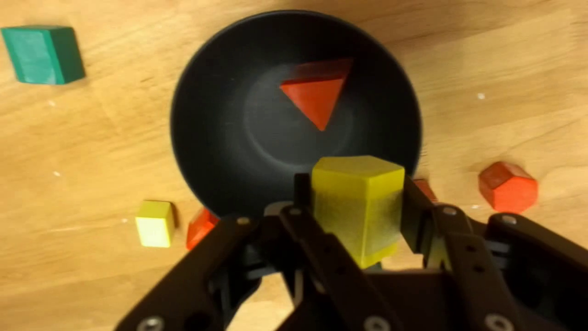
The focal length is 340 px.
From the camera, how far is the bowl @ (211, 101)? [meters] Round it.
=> ~0.26 m
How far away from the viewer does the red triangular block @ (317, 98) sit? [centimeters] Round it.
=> ~24 cm
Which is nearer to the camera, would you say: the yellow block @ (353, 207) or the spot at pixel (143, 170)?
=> the yellow block @ (353, 207)
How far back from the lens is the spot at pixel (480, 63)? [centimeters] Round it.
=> ~26 cm
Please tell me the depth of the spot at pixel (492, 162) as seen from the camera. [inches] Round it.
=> ~12 in
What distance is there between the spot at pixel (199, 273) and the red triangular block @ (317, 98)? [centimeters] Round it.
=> ~18 cm
